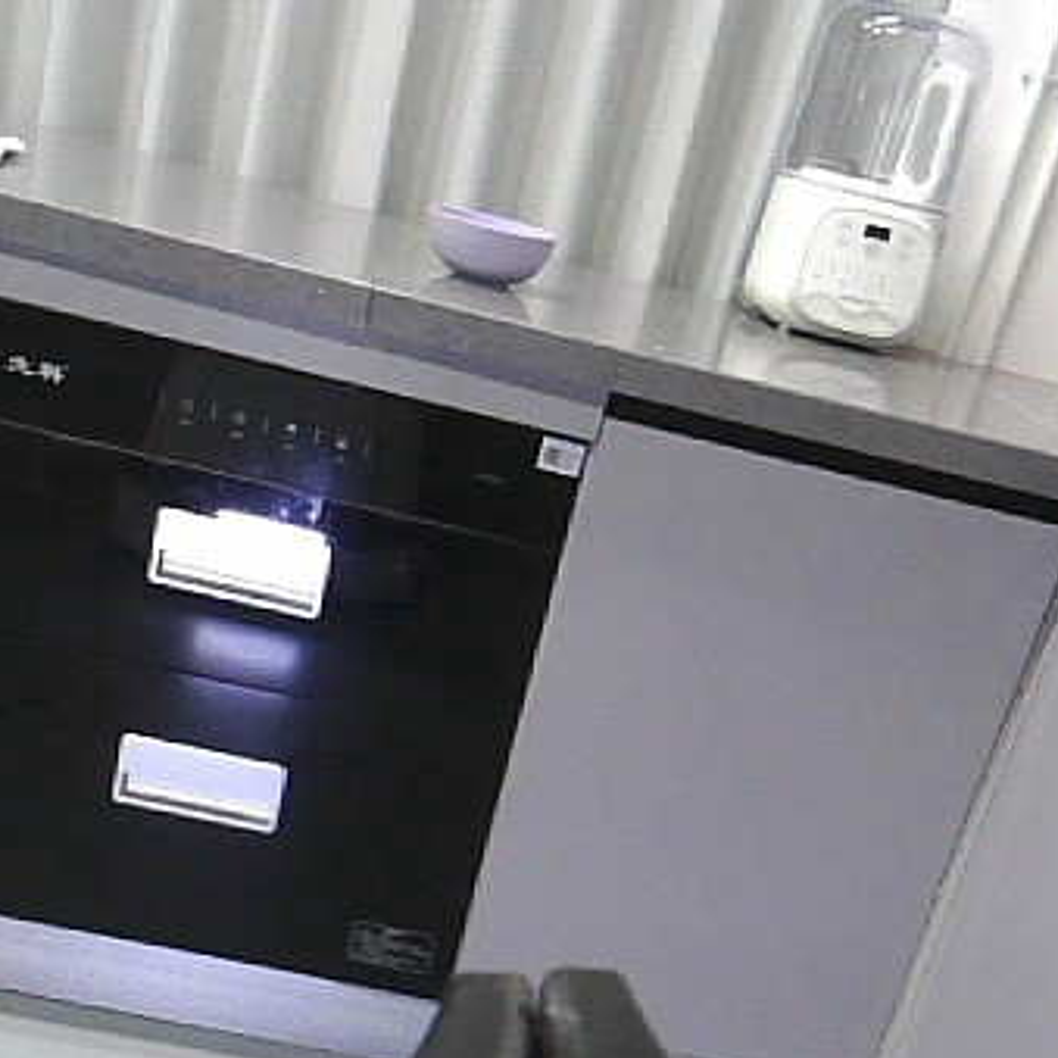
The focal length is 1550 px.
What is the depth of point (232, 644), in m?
1.525
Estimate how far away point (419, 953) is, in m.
1.666
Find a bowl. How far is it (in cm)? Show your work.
Location: (497, 251)
Endpoints: (429, 231), (540, 263)
Size in pixels = √((540 − 429)² + (263 − 231)²) = 116 px
Real size ≈ 11.5 cm
Depth = focal length × real size / size in pixels = 1550 × 11.5 / 116 = 153.7 cm
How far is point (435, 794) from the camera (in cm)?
159.0
